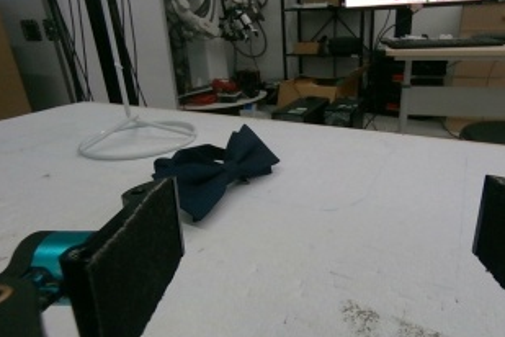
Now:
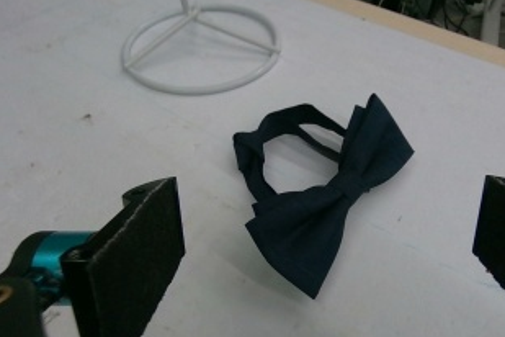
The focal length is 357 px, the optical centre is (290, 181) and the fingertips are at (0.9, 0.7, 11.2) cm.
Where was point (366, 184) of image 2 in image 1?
[241, 168]
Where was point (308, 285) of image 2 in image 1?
[195, 213]
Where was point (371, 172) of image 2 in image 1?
[245, 163]
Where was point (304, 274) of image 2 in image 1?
[195, 208]
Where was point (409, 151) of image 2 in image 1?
[275, 158]
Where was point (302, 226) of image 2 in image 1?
[193, 185]
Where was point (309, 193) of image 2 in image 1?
[200, 167]
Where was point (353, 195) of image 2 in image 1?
[230, 171]
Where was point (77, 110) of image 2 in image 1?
[39, 173]
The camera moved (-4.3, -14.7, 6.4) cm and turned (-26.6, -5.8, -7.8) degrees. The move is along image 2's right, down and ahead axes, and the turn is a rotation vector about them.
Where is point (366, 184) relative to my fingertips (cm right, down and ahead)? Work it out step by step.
Same point in image 1: (241, 168)
Lens distortion: small
With the camera's turn undone = (241, 168) rotated by (26.6, 5.8, 7.8) degrees = (289, -18)
Disparity in y = -18 - 184 = -202 px
Pixels from centre = -18 - 181 = -199 px
Depth = (focal length × move down - pixels from centre × move ahead) / disparity = (357 × (-14.7) - (-199) × 6.4) / (-202) = (-5247.9 - (-1273.6)) / (-202) = -3974.3 / (-202) = 19.7 cm
Right of the camera = (x - centre x) × depth / focal length = (366 - 290) × 19.7 / 357 = 4.2 cm
Down from the camera = (y - centre y) × depth / focal length = (184 - 181) × 19.7 / 357 = 0.2 cm
Offset = (right, down, depth) - fingertips = (4.2, 0.2, 19.7) - (0.9, 0.7, 11.2) = (3.3, -0.5, 8.5) cm
Between the fingers? no
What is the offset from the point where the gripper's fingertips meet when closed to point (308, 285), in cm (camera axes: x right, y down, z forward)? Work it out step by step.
Same point in image 1: (195, 213)
Lens distortion: small
With the camera's turn undone = (195, 213) rotated by (26.6, 5.8, 7.8) degrees = (236, 30)
Disparity in y = 30 - 285 = -255 px
Pixels from centre = 30 - 181 = -151 px
Depth = (focal length × move down - pixels from centre × move ahead) / disparity = (357 × (-14.7) - (-151) × 6.4) / (-255) = (-5247.9 - (-966.4)) / (-255) = -4281.5 / (-255) = 16.8 cm
Right of the camera = (x - centre x) × depth / focal length = (308 - 290) × 16.8 / 357 = 0.8 cm
Down from the camera = (y - centre y) × depth / focal length = (285 - 181) × 16.8 / 357 = 4.9 cm
Offset = (right, down, depth) - fingertips = (0.8, 4.9, 16.8) - (0.9, 0.7, 11.2) = (-0.1, 4.2, 5.6) cm
Between the fingers? no
